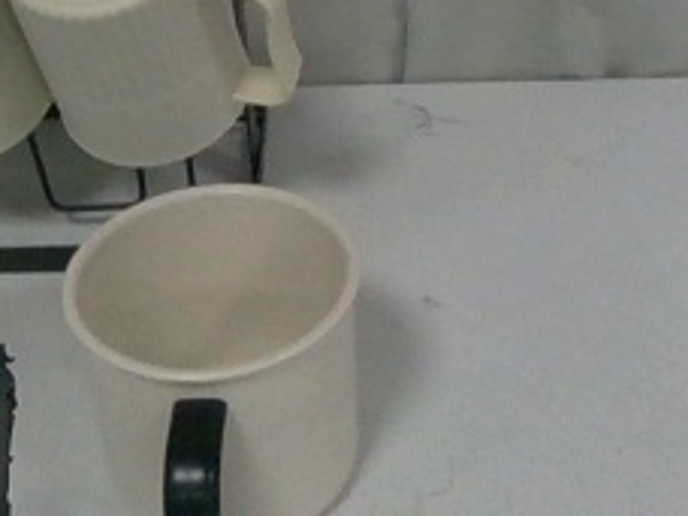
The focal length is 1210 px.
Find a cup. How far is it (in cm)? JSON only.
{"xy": [212, 297], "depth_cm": 44.7}
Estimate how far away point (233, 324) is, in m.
0.459
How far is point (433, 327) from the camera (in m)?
0.484
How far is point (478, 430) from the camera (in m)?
0.437
